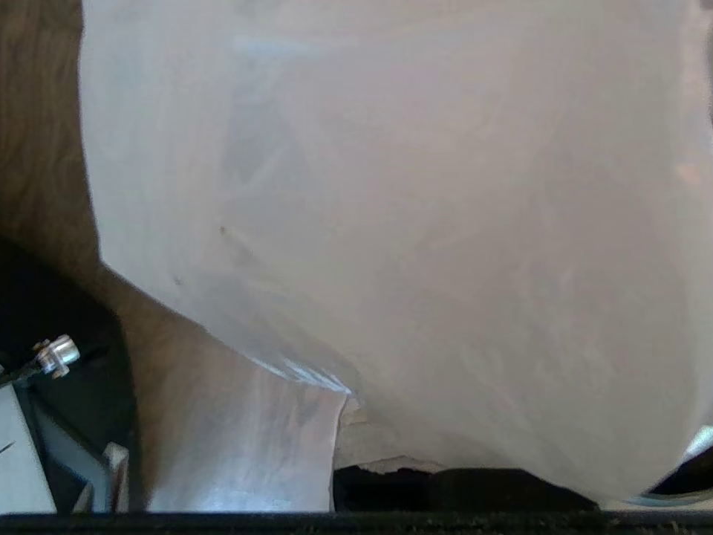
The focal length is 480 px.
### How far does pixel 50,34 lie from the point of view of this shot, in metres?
0.502 metres

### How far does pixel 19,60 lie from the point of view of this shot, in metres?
0.510 metres

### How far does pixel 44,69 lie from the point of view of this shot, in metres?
0.514 metres

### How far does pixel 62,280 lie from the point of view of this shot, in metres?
0.573 metres

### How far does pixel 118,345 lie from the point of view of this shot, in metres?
0.577 metres

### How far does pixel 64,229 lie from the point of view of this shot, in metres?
0.578 metres

